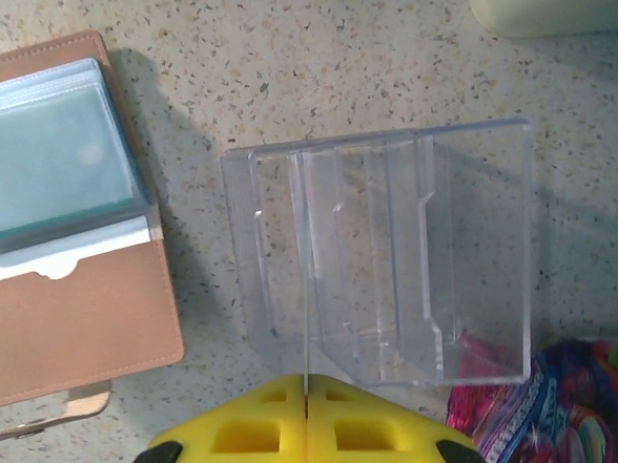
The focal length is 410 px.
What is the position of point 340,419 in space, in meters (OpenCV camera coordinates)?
(0.005, 0.032, 0.069)

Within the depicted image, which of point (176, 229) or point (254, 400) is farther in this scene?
point (176, 229)

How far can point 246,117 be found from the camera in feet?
0.655

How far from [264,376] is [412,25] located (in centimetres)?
19.4

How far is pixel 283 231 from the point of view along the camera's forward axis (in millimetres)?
211

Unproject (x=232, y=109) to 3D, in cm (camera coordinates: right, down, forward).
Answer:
(-3.7, -5.9, 19.9)

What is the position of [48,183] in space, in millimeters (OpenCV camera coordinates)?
(-118, -22, 184)

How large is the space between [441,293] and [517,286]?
4.2 centimetres

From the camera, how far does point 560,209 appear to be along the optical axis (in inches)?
8.51

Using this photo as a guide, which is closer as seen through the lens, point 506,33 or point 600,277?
point 506,33

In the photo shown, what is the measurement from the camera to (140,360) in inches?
7.27

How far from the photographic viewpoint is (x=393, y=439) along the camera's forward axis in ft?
0.223

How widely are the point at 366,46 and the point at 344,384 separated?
166mm

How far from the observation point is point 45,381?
0.185 m

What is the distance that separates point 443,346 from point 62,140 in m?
0.211

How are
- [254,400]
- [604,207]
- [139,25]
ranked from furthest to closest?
[604,207] → [139,25] → [254,400]

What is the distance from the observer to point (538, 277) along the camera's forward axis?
223 mm

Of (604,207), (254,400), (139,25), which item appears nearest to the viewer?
(254,400)

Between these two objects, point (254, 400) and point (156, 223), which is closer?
point (254, 400)

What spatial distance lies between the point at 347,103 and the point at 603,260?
0.532 ft

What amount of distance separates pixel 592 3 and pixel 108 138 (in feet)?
0.671

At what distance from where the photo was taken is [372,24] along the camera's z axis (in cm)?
19.5

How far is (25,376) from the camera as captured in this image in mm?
185
